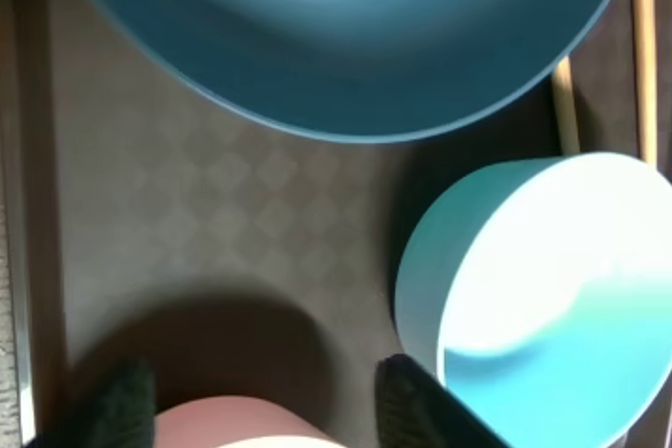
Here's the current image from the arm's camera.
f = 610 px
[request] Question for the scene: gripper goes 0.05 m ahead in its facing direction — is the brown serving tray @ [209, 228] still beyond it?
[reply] yes
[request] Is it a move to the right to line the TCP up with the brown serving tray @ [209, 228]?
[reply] no
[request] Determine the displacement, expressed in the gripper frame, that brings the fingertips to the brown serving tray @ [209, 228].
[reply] 0.016 m to the left; 0.038 m down; 0.109 m forward
